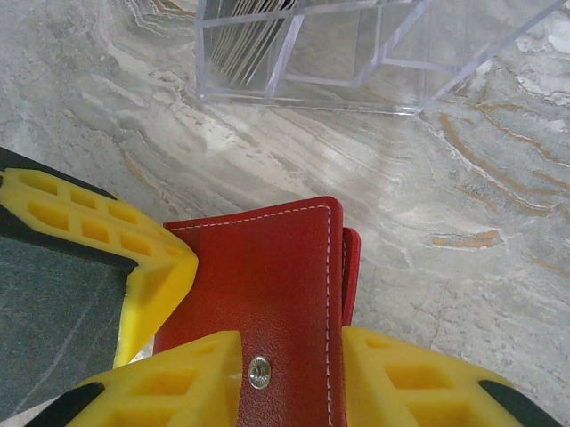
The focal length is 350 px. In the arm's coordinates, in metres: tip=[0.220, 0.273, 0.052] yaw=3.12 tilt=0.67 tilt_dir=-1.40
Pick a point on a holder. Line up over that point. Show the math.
Holder: at (268, 276)
Spot straight below the gripper: (295, 339)
Error right in the image ≈ -0.008 m
Error up in the image ≈ 0.019 m
Image right, in the arm's axes = (cos(yaw), sin(yaw)) = (cos(3.12), sin(3.12)) = (-1.000, 0.022)
Image up, in the arm's axes = (-sin(yaw), cos(yaw)) = (-0.022, -1.000)
Move = error right · image right + error up · image up = -0.008 · (-1.000, 0.022) + 0.019 · (-0.022, -1.000) = (0.008, -0.019) m
Target = tip + move = (0.220, 0.273) + (0.008, -0.019) = (0.228, 0.254) m
Distance to move = √(0.008² + (-0.019)²) = 0.021 m
Already lined up (within 0.02 m)? 0.021 ≥ 0.02, so no
